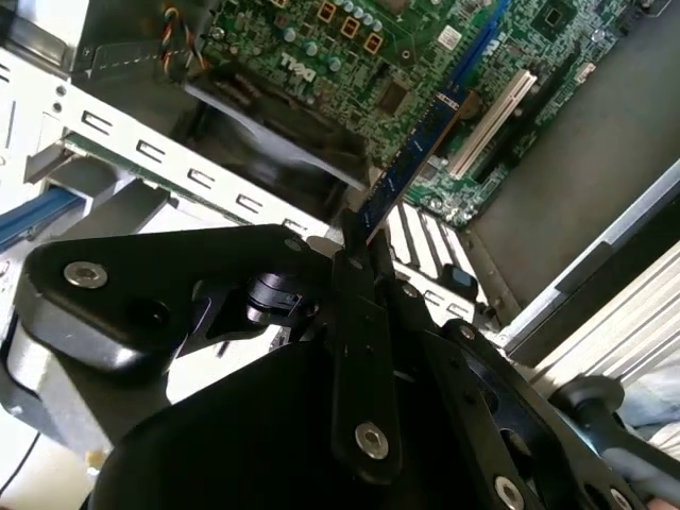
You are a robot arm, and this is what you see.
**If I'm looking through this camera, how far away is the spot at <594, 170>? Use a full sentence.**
The depth of the spot at <594, 170> is 255 millimeters.

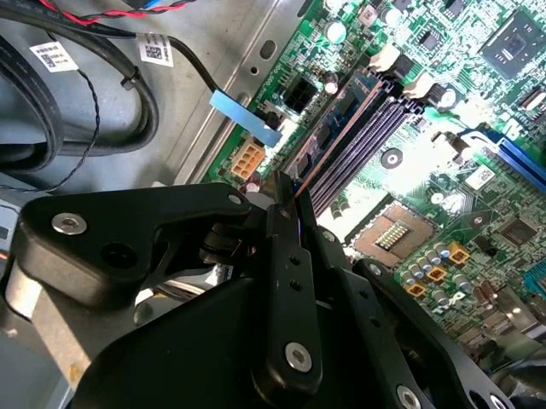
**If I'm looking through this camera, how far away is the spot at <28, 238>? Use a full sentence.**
The depth of the spot at <28, 238> is 62 millimeters.

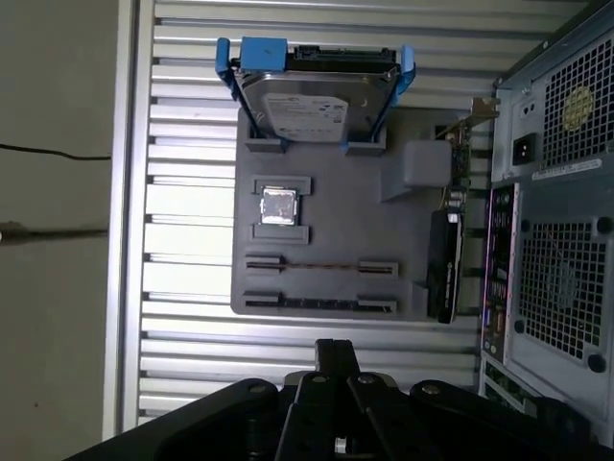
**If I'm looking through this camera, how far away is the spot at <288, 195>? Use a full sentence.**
The depth of the spot at <288, 195> is 360 millimeters.

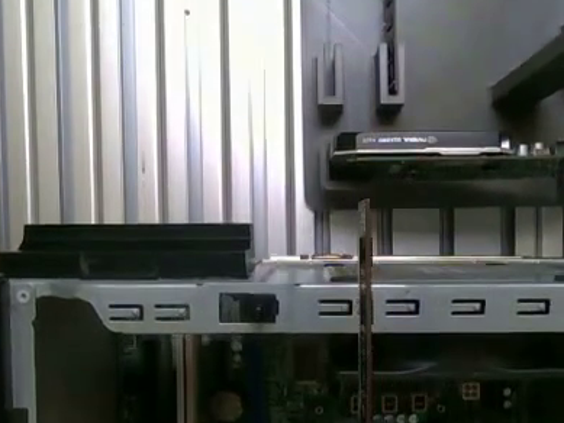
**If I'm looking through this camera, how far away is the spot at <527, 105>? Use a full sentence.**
The depth of the spot at <527, 105> is 346 millimeters.

